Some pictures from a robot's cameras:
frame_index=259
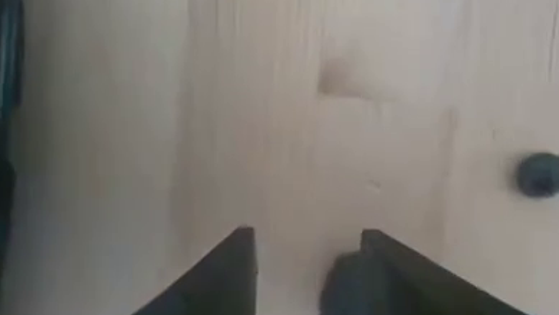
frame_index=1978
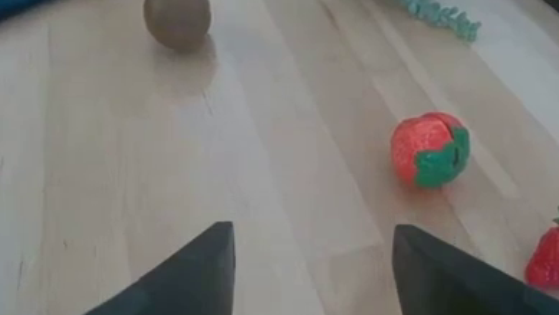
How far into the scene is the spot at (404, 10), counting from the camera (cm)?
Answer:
Approximately 41.6 centimetres.
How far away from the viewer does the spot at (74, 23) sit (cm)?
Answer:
Approximately 40.2 centimetres.
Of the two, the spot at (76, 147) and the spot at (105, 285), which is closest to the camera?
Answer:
The spot at (105, 285).
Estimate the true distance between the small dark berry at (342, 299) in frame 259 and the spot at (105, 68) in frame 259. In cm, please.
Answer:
Approximately 11.2 centimetres.
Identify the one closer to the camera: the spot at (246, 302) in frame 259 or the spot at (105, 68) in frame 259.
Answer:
The spot at (246, 302) in frame 259.
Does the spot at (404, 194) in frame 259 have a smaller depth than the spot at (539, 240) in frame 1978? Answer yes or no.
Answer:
Yes.
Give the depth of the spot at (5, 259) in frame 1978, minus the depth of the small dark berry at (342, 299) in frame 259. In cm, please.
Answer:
9.7 centimetres.
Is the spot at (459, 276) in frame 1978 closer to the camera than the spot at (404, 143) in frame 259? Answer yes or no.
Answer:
Yes.
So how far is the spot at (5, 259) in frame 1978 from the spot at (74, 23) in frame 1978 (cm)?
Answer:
Approximately 23.0 centimetres.
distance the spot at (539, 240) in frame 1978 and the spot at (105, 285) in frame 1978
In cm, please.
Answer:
Approximately 23.6 centimetres.
